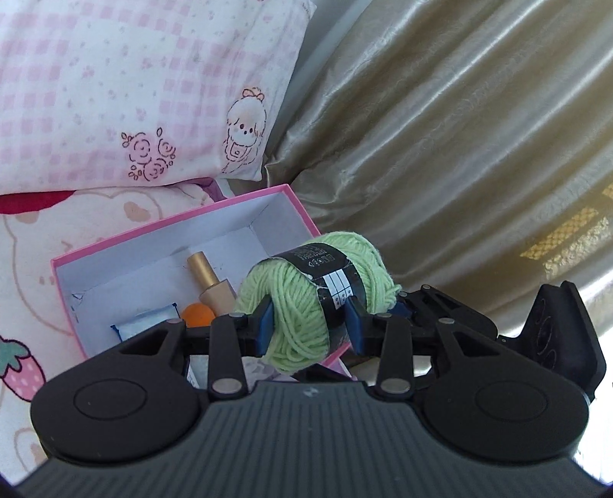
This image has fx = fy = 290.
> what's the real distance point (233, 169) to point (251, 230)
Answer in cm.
10.7 cm
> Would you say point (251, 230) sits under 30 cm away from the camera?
no
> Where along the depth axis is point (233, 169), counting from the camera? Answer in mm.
439 mm
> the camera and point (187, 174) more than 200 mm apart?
yes
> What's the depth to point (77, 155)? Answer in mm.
240 mm
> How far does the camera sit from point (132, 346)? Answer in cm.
7.2 cm
